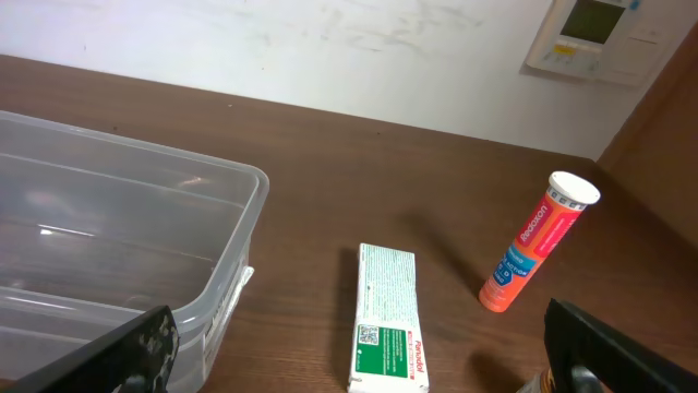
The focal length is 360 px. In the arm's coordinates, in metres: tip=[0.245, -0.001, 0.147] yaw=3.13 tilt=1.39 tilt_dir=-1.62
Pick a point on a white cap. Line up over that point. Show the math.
White cap: pixel (575, 188)
Going straight down, the gripper lands: below the picture
Offset right in the picture ≈ 0.169 m
Offset up in the picture ≈ 0.149 m
Picture right, in the arm's axes = (cos(yaw), sin(yaw)) = (cos(3.13), sin(3.13)) = (-1.000, 0.012)
Picture up, in the arm's axes = (-sin(yaw), cos(yaw)) = (-0.012, -1.000)
Move = offset right × picture right + offset up × picture up = 0.169 × (-1.000, 0.012) + 0.149 × (-0.012, -1.000) = (-0.171, -0.147) m
New position = tip + move = (0.245, -0.001) + (-0.171, -0.147) = (0.074, -0.148) m
Distance to move = √((-0.171)² + (-0.147)²) = 0.225 m
Lined up before the move (within 0.02 m)? 0.225 ≥ 0.02, so no
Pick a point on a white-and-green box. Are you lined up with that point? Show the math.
White-and-green box: pixel (387, 321)
Going straight down, the gripper lands: below the picture
Offset right in the picture ≈ 0.057 m
Offset up in the picture ≈ 0.097 m
Picture right, in the arm's axes = (cos(yaw), sin(yaw)) = (cos(3.13), sin(3.13)) = (-1.000, 0.012)
Picture up, in the arm's axes = (-sin(yaw), cos(yaw)) = (-0.012, -1.000)
Move = offset right × picture right + offset up × picture up = 0.057 × (-1.000, 0.012) + 0.097 × (-0.012, -1.000) = (-0.058, -0.096) m
New position = tip + move = (0.245, -0.001) + (-0.058, -0.096) = (0.187, -0.097) m
Distance to move = √((-0.058)² + (-0.096)²) = 0.112 m
Lined up (within 0.02 m)? 0.112 ≥ 0.02, so no
